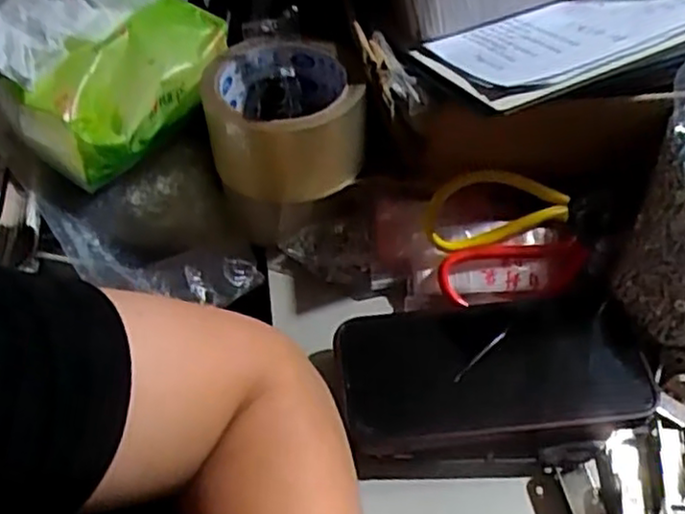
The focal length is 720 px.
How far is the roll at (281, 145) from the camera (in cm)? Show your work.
Edges: (200, 97), (365, 97)
Actual size ≈ 10.0 cm
Apparent size = 365 − 200 = 165 px
Depth = focal length × actual size ÷ apparent size = 720 × 10.0 ÷ 165 = 43.6 cm
